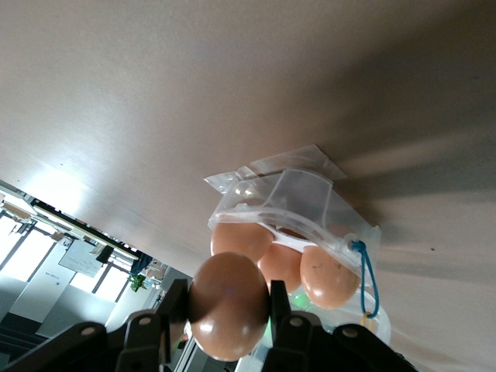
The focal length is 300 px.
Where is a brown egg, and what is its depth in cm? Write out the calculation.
Position in the image: (329, 283)
Edge pixels: (300, 262), (348, 299)
Span in pixels = sqrt((348 - 300)^2 + (299 - 262)^2) = 61 px
Real span ≈ 3.7 cm
Depth = focal length * real span / span in pixels = 300 * 3.7 / 61 = 18.2 cm
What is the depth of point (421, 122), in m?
0.115
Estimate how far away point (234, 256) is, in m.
0.155
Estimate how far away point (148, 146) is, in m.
0.247
